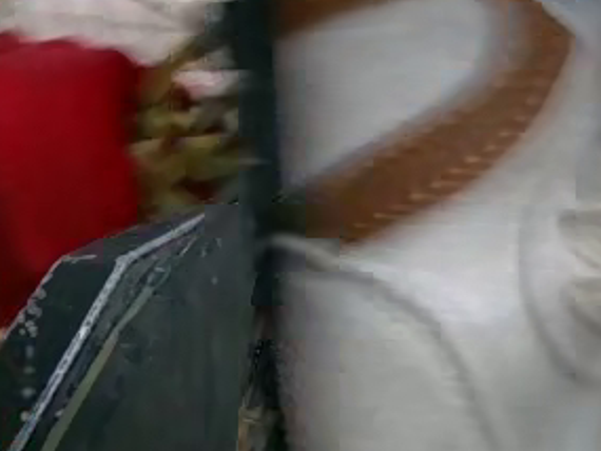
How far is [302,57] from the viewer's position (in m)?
0.104

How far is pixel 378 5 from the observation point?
0.097 m

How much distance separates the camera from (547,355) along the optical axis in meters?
0.099

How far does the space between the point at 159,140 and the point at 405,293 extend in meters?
0.089

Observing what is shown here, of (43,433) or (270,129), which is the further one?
(270,129)

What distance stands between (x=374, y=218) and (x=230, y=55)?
32 mm

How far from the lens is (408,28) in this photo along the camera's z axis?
0.096 m

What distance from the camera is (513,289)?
0.096 metres

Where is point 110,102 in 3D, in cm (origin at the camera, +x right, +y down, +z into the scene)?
(-3.4, -2.3, 16.0)

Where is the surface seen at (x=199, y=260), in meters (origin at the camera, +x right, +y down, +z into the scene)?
(-0.010, 0.003, 0.086)

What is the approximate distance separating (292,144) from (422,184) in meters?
0.019

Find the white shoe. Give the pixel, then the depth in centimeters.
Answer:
(422,363), 9.4 centimeters

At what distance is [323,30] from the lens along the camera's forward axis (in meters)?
0.101

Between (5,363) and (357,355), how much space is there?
0.133 feet

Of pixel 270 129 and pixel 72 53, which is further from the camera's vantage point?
pixel 72 53

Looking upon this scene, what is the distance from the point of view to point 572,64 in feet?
0.308

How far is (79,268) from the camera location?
77mm

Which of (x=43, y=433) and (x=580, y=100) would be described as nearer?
(x=43, y=433)
